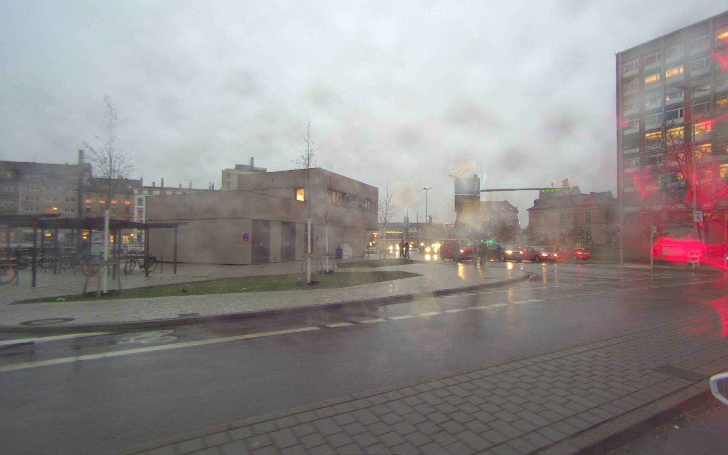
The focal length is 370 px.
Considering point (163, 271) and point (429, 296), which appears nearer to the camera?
point (429, 296)

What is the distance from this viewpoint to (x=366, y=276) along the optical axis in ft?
52.1

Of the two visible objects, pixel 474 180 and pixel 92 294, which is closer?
pixel 92 294

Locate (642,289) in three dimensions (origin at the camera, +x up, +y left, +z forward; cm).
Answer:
(-396, -1916, 2593)

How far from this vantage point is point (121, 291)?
12.3 metres

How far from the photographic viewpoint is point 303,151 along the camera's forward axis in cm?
1373

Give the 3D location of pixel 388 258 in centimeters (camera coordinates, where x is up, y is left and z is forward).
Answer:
(-219, -172, 2971)

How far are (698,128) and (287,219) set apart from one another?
77.5 ft

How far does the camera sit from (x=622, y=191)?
238ft

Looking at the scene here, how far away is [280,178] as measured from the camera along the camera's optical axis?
33351 mm

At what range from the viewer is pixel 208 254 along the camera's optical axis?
79.5 ft

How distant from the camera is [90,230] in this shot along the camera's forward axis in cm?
2343

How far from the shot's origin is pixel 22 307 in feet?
27.9

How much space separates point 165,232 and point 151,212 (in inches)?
77.6

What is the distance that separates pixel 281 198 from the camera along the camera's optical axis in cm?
2716

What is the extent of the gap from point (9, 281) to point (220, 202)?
11.2 metres

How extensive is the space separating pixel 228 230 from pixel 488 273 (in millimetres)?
15976

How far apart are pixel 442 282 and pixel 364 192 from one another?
28.2 meters

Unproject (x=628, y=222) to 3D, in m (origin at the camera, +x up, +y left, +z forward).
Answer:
(1.20, -42.68, 60.93)

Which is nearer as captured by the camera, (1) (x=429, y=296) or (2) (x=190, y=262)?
(1) (x=429, y=296)

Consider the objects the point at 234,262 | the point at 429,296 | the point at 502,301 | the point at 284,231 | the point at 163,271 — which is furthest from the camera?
the point at 284,231

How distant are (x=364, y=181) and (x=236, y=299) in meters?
20.8

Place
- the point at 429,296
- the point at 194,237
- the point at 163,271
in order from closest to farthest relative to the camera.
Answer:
1. the point at 429,296
2. the point at 163,271
3. the point at 194,237
